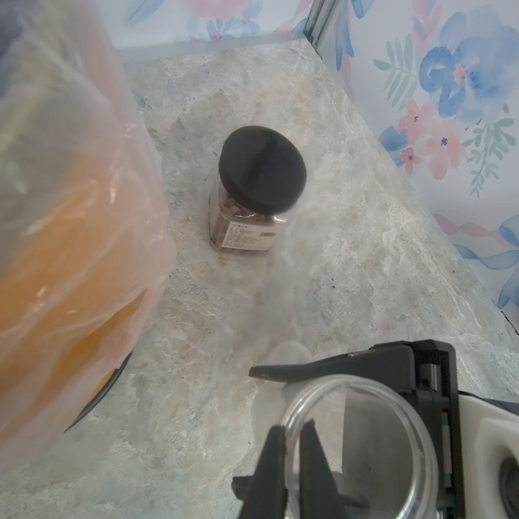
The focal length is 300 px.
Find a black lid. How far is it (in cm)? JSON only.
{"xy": [262, 168], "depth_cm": 27.9}
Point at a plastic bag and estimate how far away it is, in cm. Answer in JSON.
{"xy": [27, 250], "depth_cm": 7.4}
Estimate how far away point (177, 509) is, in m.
0.263
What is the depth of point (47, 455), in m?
0.243
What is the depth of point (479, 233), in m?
0.554
